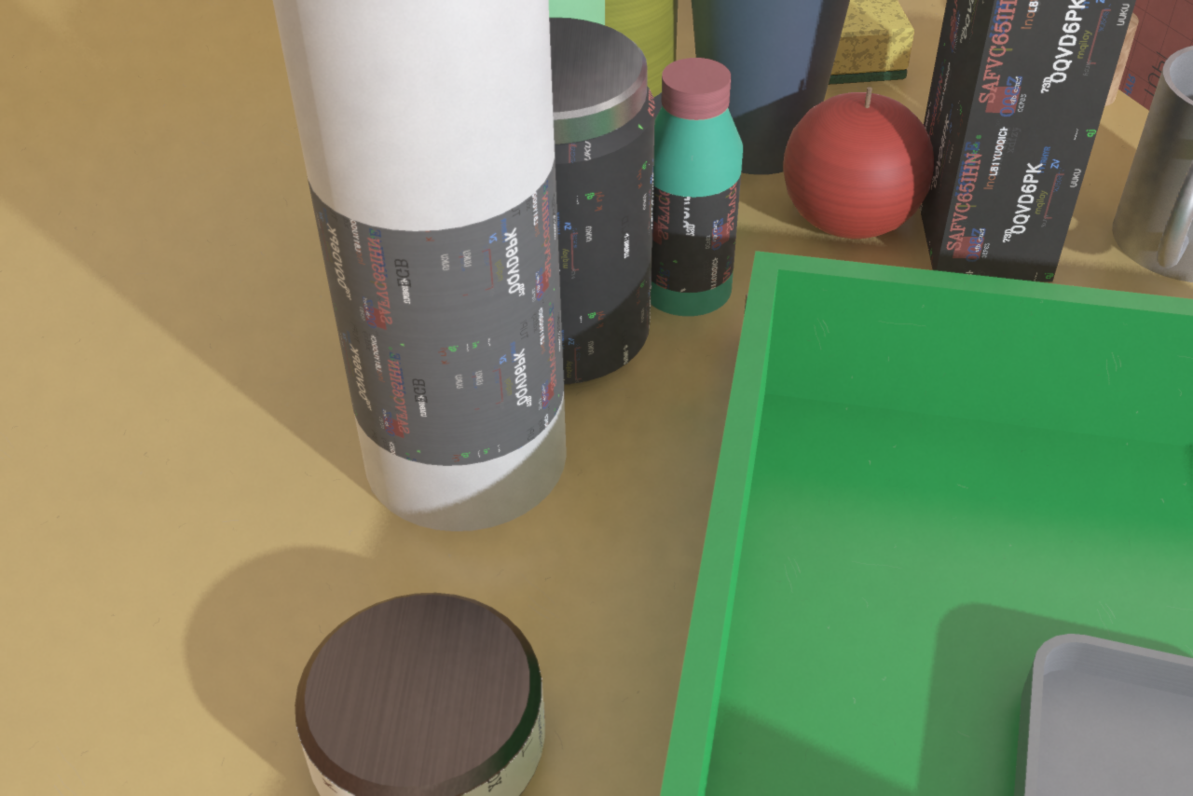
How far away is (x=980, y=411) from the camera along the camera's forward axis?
0.58 meters

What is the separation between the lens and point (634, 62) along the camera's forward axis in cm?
53.4

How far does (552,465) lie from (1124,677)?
0.771 ft

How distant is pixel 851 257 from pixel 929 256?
1.57 inches

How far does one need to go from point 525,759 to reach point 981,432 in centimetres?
25.8

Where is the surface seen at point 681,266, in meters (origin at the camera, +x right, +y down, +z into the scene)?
(0.040, -0.062, 0.622)

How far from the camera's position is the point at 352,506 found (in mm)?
559

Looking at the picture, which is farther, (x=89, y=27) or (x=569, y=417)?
(x=89, y=27)

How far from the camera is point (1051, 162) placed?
24.00 inches

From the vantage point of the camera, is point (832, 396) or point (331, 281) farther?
point (832, 396)

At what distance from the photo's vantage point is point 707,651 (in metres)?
0.41

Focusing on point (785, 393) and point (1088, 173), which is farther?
point (1088, 173)

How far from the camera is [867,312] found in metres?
0.56

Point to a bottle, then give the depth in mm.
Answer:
(694, 189), 591 mm

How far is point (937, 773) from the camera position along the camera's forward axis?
46.3 centimetres

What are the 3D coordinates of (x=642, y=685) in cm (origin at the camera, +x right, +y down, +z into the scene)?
(1.7, 10.7, 49.4)

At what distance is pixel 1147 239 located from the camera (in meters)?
0.66

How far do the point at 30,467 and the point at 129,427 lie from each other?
1.74 inches
